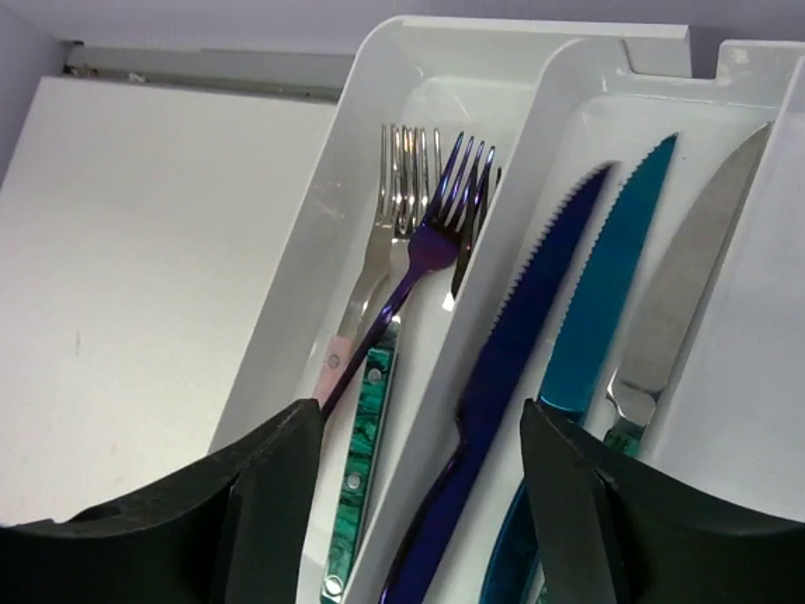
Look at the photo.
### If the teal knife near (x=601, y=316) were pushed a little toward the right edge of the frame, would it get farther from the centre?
yes

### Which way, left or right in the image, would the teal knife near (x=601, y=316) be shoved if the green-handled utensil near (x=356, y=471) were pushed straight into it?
right

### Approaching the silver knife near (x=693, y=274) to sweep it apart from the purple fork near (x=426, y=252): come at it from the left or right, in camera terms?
left

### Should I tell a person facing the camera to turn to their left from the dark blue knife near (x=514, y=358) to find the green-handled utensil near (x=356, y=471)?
no

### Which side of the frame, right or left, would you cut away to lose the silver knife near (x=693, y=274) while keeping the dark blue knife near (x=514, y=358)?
right

